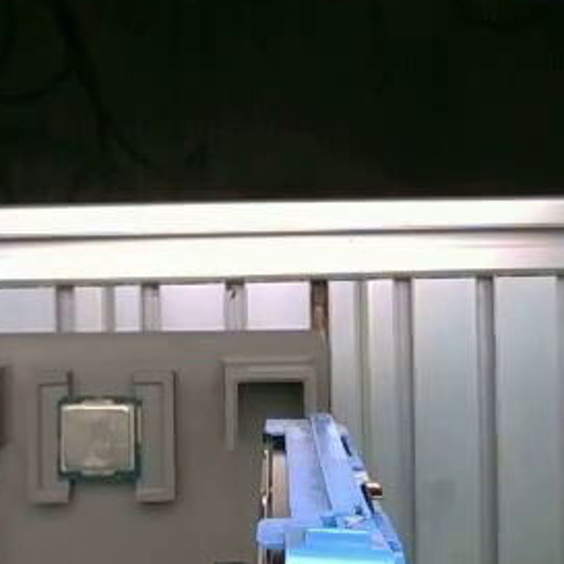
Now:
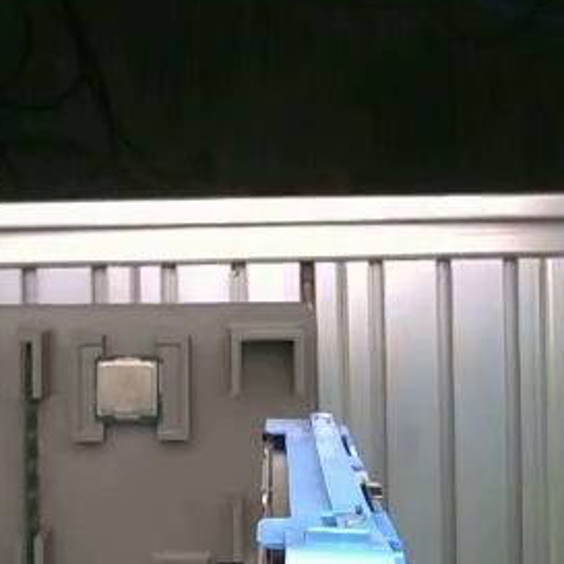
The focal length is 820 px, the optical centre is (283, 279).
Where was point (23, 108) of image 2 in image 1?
[6, 99]
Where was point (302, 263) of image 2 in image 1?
[313, 282]
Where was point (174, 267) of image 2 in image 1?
[157, 287]
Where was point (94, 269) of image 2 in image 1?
[58, 290]
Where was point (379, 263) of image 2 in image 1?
[406, 282]
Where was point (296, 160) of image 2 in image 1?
[299, 154]
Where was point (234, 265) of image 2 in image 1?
[230, 284]
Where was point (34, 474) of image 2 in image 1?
out of view
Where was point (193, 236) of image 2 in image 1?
[180, 249]
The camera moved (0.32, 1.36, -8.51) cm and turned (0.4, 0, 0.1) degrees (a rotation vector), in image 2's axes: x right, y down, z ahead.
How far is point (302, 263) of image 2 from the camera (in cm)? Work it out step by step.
Same point in image 1: (313, 282)
Lens distortion: small
With the camera's turn undone = (313, 282) rotated by (-0.4, 0, -0.1) degrees = (313, 288)
Shift in y = 288 - 263 = 25 px
Pixels from centre = 288 - 279 = 9 px
Depth = (focal length × move down - pixels from centre × move ahead) / shift = (820 × 1.36 - 9 × (-8.51)) / 25 = (1115.2 - (-76.59)) / 25 = 1191.79 / 25 = 47.7 cm
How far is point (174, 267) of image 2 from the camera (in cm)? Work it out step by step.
Same point in image 1: (157, 287)
Lens distortion: small
With the camera's turn undone = (157, 287) rotated by (-0.4, 0, -0.1) degrees = (157, 293)
Shift in y = 293 - 267 = 26 px
Pixels from centre = 293 - 279 = 14 px
Depth = (focal length × move down - pixels from centre × move ahead) / shift = (820 × 1.36 - 14 × (-8.51)) / 26 = (1115.2 - (-119.14)) / 26 = 1234.34 / 26 = 47.5 cm
